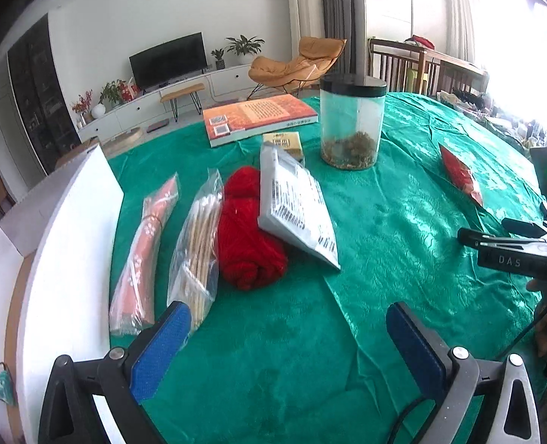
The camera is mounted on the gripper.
(1) Find the real distance, not the image one, between the orange book @ x=258, y=118 and the red yarn ball @ x=247, y=233.
Solution: 30.8cm
(2) What depth does the camera see the orange packet @ x=145, y=252 at?
Solution: 19.1cm
(3) Ranking the orange book @ x=258, y=118 and the white pouch @ x=298, y=207 by distance from the camera, which comes out farther?
Solution: The orange book
(4) The black lid @ x=354, y=89 and the red yarn ball @ x=247, y=233: which is further from the camera?
Solution: The black lid
